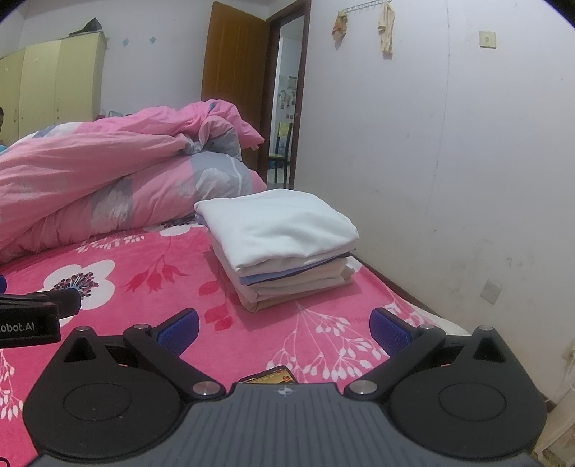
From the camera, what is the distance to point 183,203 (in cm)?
76.0

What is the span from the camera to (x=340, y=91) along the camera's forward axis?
151.6 centimetres

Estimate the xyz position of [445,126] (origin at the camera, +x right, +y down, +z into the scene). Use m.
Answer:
(0.732, -0.546, 0.973)

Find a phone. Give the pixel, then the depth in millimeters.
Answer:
[270, 375], 345 millimeters

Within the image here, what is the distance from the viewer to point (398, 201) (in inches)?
52.94

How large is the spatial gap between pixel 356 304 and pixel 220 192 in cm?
53.7

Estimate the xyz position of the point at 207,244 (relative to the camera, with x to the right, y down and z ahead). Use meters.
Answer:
(-0.210, -0.008, 0.704)

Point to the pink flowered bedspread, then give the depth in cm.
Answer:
(151, 262), 59.0 cm

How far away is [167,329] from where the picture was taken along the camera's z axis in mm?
96

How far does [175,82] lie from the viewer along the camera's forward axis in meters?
2.057

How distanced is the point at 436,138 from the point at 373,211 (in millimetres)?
609

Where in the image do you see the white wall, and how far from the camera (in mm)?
(449,162), 1012 mm

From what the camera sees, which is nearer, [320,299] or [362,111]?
[320,299]

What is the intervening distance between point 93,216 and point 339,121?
60.04 inches

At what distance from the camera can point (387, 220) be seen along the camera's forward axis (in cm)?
145.2

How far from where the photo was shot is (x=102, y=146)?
0.528 metres

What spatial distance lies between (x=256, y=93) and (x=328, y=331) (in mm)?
2658

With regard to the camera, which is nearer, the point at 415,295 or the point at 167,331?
the point at 167,331

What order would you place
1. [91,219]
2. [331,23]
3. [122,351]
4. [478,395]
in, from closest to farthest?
[478,395], [122,351], [91,219], [331,23]

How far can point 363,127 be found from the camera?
1429 mm
